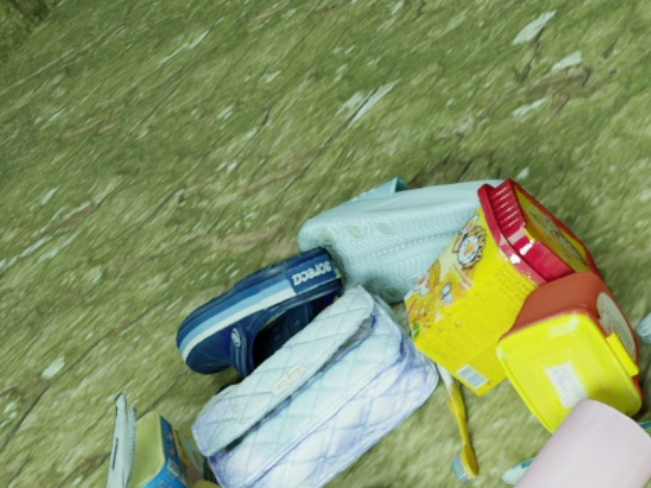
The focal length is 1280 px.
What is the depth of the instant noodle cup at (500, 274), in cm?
95.5
